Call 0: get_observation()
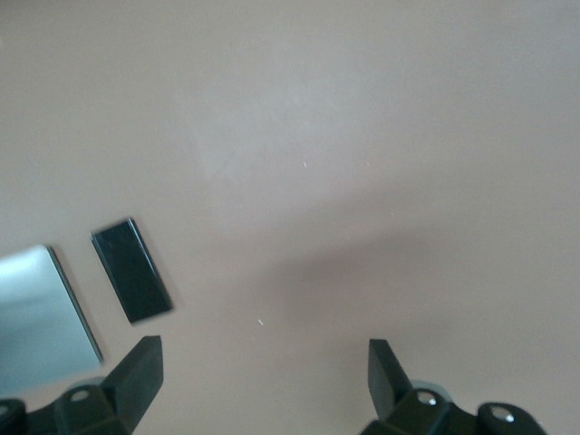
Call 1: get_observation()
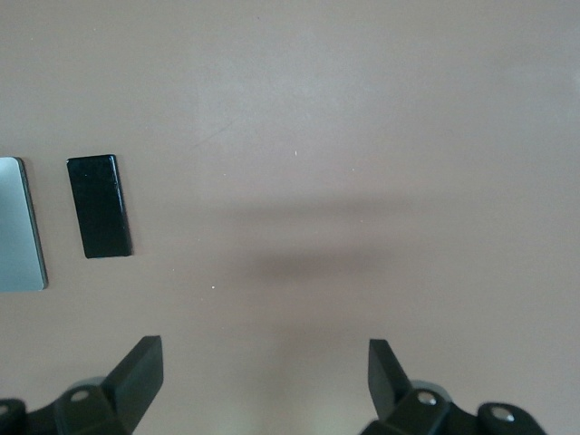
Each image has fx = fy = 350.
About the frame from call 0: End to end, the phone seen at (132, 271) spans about sixteen centimetres.
